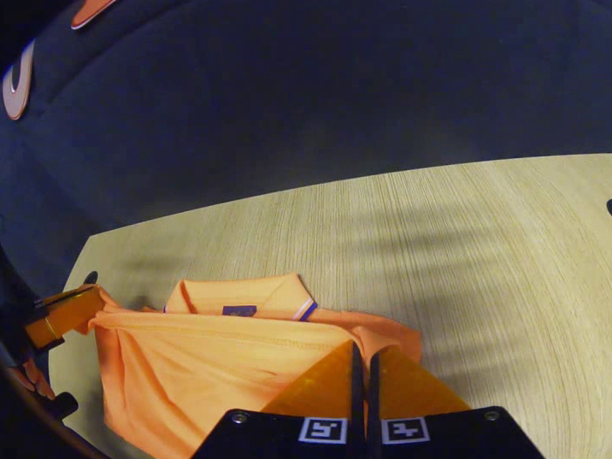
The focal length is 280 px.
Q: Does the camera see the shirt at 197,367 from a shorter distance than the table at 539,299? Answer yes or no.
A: no
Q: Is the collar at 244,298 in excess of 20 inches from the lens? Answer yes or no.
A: no
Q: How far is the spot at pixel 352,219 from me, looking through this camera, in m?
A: Somewhere near 0.284 meters.
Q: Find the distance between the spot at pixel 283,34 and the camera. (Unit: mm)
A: Somewhere near 180 millimeters.
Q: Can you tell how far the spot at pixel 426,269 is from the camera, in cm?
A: 21.5 centimeters.
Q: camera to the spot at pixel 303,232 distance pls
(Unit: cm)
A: Maybe 29.2 centimeters.
